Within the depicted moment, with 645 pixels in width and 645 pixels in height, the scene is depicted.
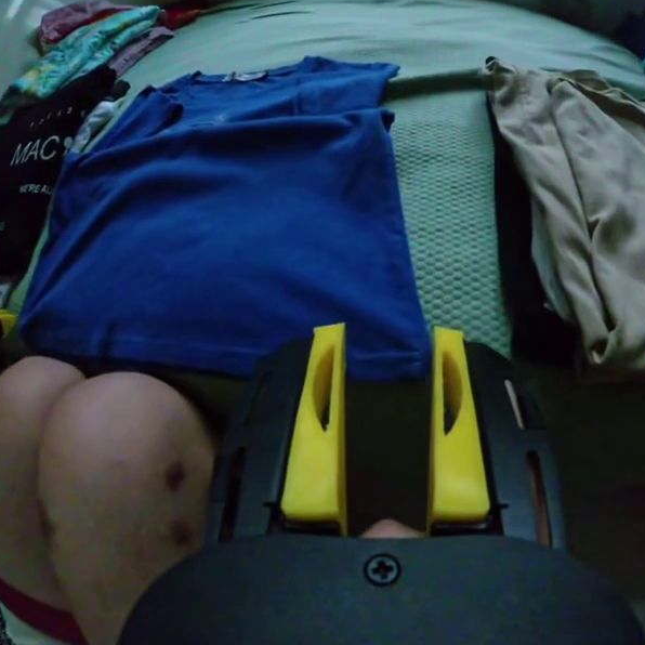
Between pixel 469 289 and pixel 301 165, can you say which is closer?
pixel 469 289

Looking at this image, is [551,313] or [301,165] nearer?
[551,313]

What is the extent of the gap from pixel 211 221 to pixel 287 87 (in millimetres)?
238

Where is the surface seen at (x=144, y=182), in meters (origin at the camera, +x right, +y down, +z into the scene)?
(-0.209, -0.156, 0.304)

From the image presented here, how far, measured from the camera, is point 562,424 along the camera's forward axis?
0.152 m

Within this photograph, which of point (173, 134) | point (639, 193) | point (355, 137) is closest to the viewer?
point (639, 193)

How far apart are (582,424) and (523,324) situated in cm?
8.7

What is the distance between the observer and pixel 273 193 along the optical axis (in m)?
0.254

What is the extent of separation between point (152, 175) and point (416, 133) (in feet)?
0.952

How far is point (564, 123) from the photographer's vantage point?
16.9 centimetres

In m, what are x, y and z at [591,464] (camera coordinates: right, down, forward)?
(0.200, 0.110, 0.152)

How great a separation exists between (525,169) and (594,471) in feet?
0.796

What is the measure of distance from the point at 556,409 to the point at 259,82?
20.21 inches

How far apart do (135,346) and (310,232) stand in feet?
0.535

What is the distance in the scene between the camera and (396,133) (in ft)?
0.877

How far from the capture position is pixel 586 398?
0.145 metres

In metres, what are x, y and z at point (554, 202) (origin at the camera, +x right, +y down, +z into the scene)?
(0.141, -0.080, 0.144)

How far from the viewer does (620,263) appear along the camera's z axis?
124 millimetres

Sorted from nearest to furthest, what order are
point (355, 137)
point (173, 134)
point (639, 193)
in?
point (639, 193) → point (355, 137) → point (173, 134)

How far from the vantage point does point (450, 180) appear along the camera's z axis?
0.753 ft

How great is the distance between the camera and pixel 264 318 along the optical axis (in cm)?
20.5

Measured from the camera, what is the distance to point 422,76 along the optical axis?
0.928 feet

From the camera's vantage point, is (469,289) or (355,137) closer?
(469,289)
